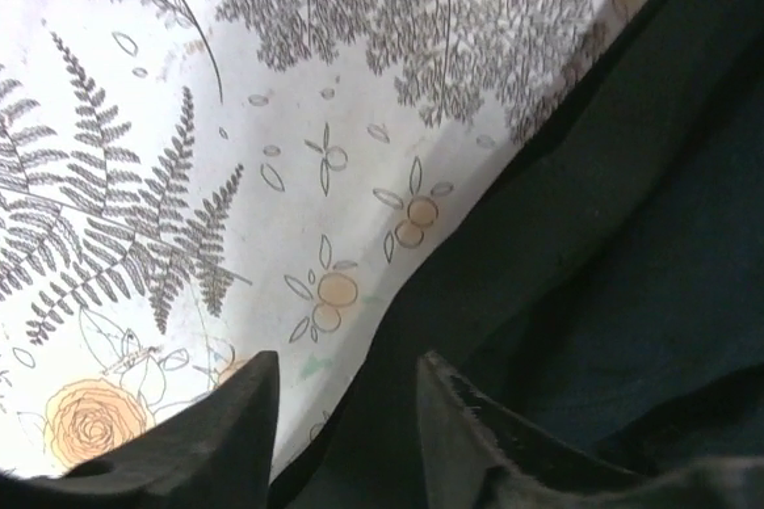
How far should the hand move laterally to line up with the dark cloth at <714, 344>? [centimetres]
right 9.6
